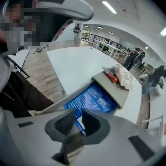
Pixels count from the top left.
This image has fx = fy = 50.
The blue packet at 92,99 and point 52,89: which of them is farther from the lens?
Point 52,89
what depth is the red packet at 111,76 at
~5.5 inches
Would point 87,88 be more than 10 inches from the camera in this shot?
No
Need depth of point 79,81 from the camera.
~8.0 inches
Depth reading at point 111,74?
~5.8 inches
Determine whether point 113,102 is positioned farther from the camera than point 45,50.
No
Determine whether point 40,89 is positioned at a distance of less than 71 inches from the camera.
Yes
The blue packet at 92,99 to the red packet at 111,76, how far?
~3.5 inches
